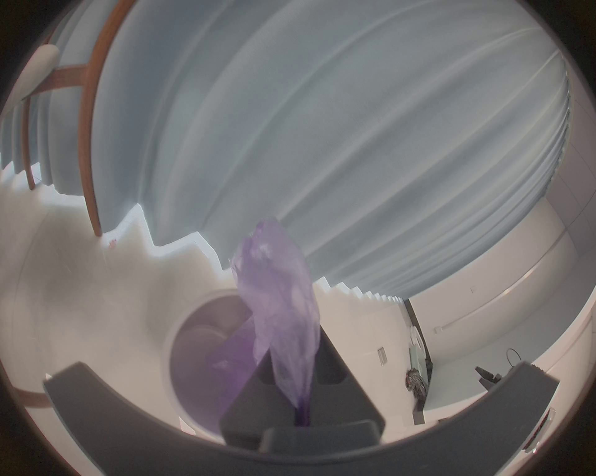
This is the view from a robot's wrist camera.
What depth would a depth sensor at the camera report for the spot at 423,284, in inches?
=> about 52.9 inches
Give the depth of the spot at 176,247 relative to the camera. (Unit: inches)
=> about 16.5 inches
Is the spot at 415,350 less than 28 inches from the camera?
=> no
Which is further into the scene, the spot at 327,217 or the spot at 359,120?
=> the spot at 327,217
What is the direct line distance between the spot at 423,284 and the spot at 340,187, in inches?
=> about 64.7 inches
